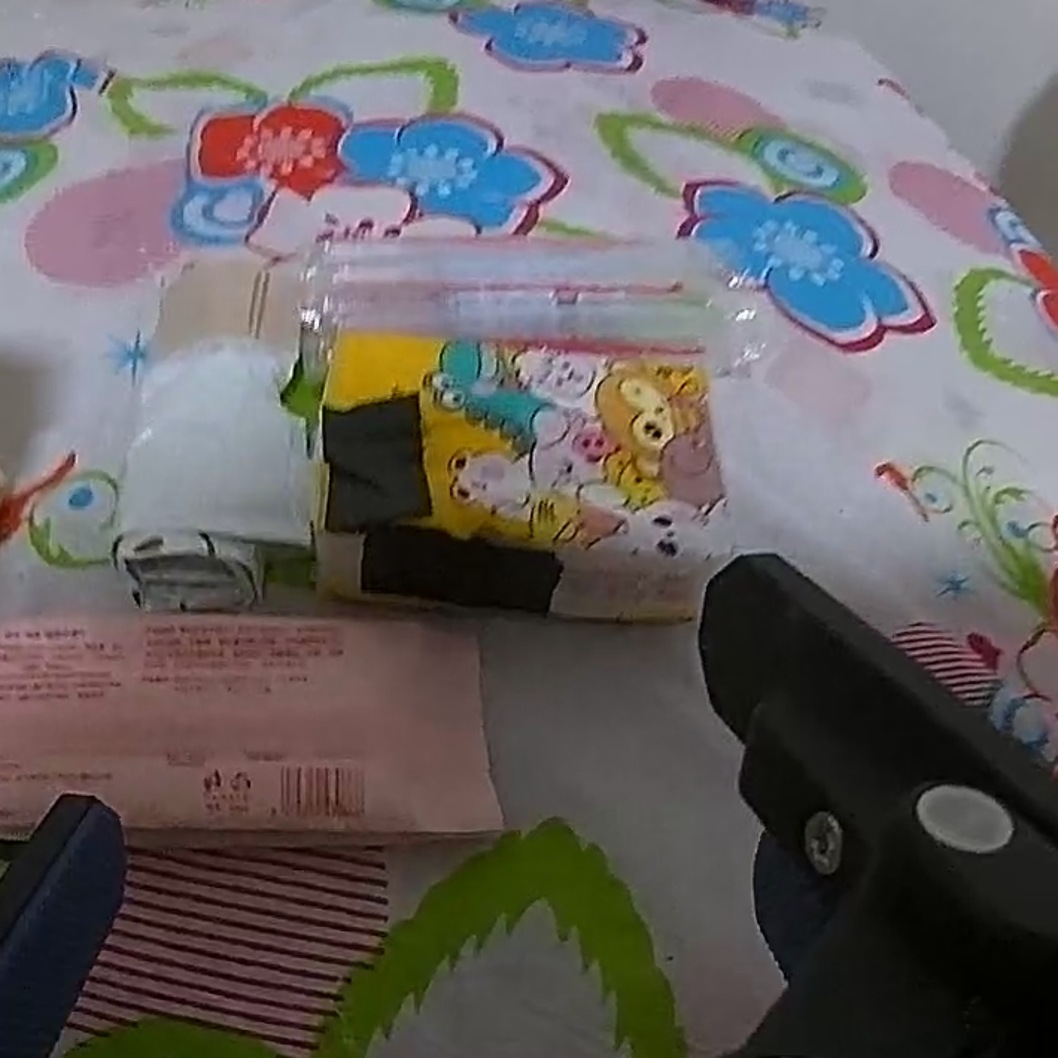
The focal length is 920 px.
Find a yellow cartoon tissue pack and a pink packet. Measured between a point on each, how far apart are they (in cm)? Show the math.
Yellow cartoon tissue pack: pixel (517, 443), depth ~ 16.2 cm
Pink packet: pixel (203, 726), depth ~ 14.3 cm
Offset across the image ~ 7.1 cm
Depth offset = 16.2 - 14.3 = 1.9 cm
Distance = sqrt(offset across the image**2 + depth offset**2) = sqrt(7.1**2 + 1.9**2) = 7.3 cm
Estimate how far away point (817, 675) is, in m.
0.076
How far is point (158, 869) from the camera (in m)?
0.136
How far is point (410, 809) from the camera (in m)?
0.141
